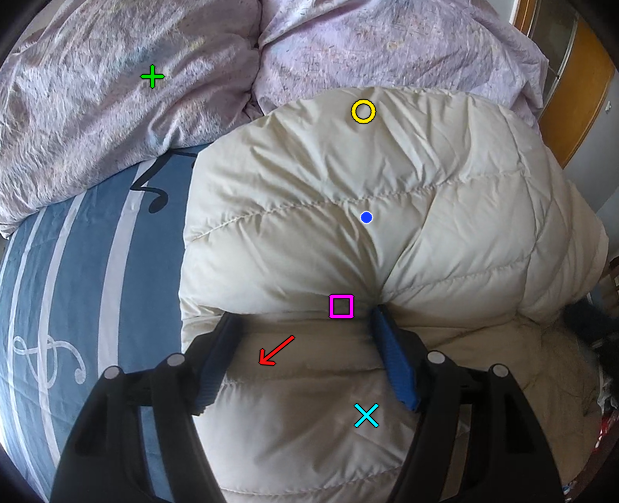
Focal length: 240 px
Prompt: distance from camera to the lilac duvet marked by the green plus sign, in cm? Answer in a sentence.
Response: The range from the camera to the lilac duvet marked by the green plus sign is 18.3cm.

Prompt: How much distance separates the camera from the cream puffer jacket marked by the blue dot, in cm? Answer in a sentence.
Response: The cream puffer jacket marked by the blue dot has a depth from the camera of 10.0cm.

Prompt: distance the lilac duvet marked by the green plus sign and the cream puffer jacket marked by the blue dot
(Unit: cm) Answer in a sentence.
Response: Going straight from the lilac duvet marked by the green plus sign to the cream puffer jacket marked by the blue dot covers 30.4cm.

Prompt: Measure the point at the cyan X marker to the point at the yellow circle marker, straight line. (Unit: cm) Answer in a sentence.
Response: From the point at the cyan X marker to the point at the yellow circle marker it is 13.4cm.

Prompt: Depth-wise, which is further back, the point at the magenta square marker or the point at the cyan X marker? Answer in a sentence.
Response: Between the point at the magenta square marker and the point at the cyan X marker, the more distant from the lens is the point at the magenta square marker.

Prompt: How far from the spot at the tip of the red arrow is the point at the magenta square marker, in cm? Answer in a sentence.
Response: The vector from the point at the magenta square marker to the spot at the tip of the red arrow has a length of 4.5cm.

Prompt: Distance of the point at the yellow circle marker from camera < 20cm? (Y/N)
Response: Y

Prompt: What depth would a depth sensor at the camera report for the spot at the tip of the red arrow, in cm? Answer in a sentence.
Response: The depth of the spot at the tip of the red arrow is 9.6cm.

